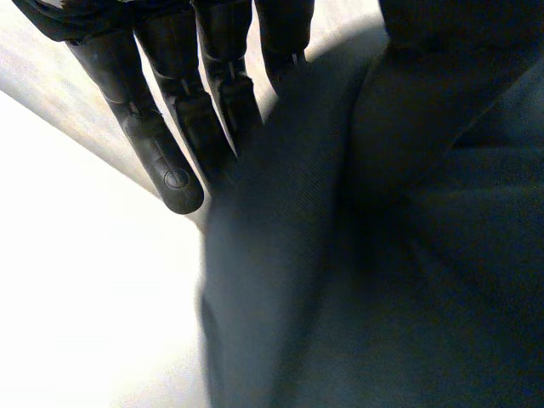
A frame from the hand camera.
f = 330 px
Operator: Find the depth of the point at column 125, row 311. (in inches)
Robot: That's 16.0 inches.
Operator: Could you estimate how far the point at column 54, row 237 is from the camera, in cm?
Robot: It's about 39.4 centimetres away.
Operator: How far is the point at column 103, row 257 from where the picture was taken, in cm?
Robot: 41.1 centimetres.
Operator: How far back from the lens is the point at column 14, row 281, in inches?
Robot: The point at column 14, row 281 sits about 14.6 inches away.
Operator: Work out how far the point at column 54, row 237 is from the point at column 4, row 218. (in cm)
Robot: 5.6 centimetres or so.
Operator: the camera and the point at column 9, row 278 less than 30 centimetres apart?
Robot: No.
